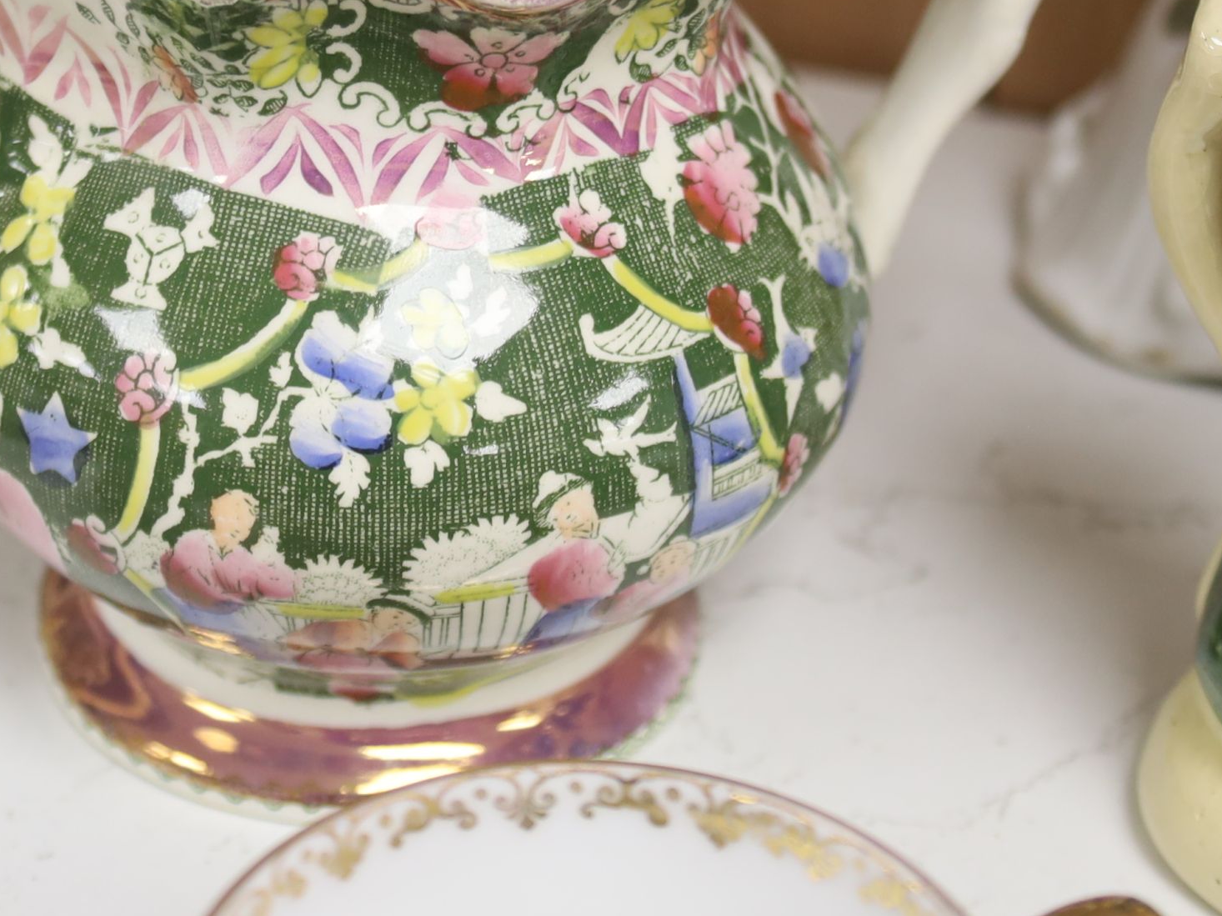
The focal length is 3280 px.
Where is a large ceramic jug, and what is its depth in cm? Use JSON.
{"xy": [412, 163], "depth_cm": 40.1}
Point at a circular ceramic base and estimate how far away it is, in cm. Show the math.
Pixel: (367, 735)
Opposite edges: (77, 715), (672, 705)
Size in the image = √((672 - 77)² + (715 - 705)²) = 595 px
True size ≈ 8.1 cm
Depth = focal length · true size / size in the image = 3280 · 8.1 / 595 = 44.7 cm
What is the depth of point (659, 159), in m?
0.412
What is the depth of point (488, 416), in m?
0.396
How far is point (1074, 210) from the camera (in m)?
0.551
